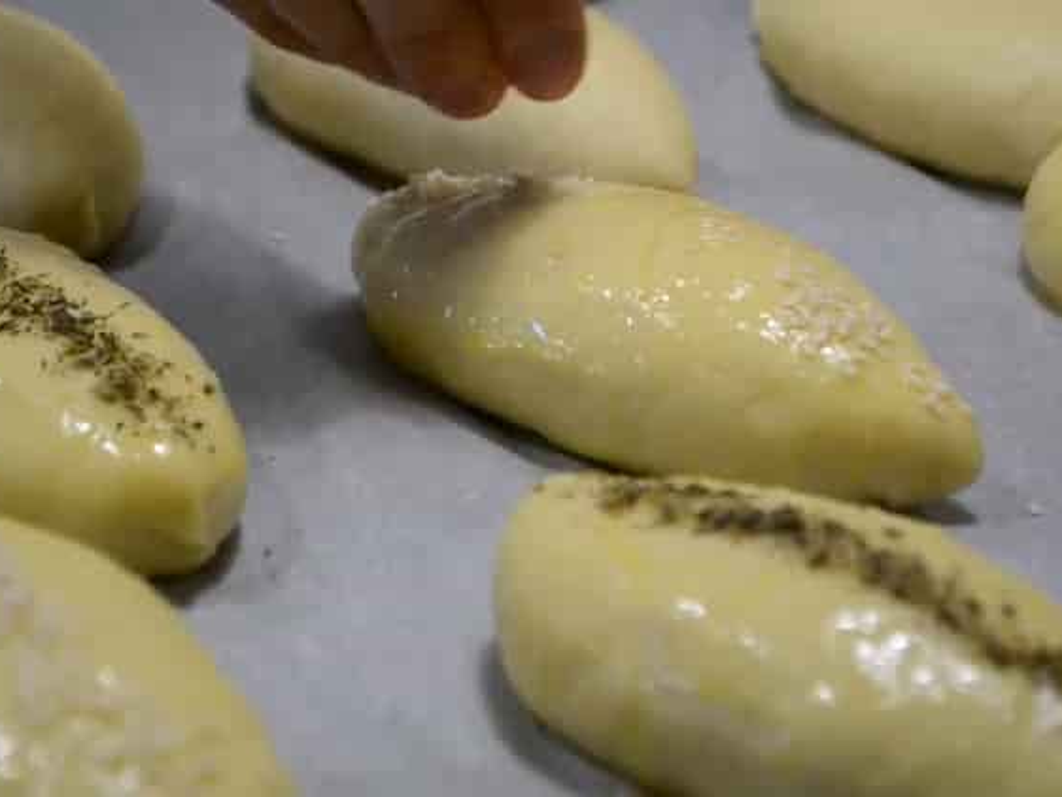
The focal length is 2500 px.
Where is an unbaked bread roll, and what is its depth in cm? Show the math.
Position in the image: (662, 335)
Opposite edges: (361, 238), (979, 442)
Size in pixels = √((979 - 361)² + (442 - 238)²) = 651 px
Physical size ≈ 10.0 cm
Distance = focal length · physical size / size in pixels = 2500 · 10.0 / 651 = 38.4 cm
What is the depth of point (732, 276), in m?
0.39
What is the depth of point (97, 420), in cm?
35.3
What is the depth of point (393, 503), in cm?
37.8
